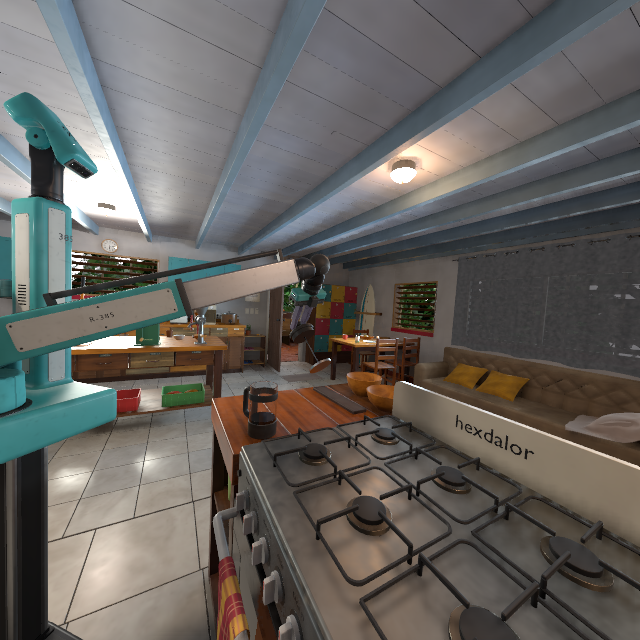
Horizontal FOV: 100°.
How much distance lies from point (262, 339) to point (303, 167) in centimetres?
400.0

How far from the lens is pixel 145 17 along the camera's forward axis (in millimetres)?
1031

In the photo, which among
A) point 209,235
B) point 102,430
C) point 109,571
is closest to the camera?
point 109,571

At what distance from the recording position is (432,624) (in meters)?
0.359

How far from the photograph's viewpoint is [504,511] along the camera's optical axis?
1.803 feet

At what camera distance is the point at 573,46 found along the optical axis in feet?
3.454

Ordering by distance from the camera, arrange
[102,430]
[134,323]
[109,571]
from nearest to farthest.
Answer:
[134,323], [109,571], [102,430]

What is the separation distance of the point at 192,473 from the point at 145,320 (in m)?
1.926

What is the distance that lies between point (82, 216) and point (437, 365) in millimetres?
5276

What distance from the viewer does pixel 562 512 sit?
56.2 cm

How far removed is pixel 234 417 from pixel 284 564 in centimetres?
65.9

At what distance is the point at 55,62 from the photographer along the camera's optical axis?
4.125 feet

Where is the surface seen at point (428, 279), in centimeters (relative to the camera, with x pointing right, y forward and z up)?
(188.5, 461.0, 70.4)

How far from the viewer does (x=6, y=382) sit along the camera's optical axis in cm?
53.2

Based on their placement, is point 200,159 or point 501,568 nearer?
point 501,568

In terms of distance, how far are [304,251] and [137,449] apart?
418.1 centimetres

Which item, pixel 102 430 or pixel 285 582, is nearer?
pixel 285 582

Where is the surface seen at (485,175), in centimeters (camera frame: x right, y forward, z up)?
(114.3, 183.2, 99.8)

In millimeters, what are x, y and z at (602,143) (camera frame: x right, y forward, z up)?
(1725, 1621, 1078)

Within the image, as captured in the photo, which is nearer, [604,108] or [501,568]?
[501,568]

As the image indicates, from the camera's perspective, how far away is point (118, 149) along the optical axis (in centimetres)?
183.0

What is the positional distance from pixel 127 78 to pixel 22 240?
4.003 feet

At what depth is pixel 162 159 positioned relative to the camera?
2.089 meters
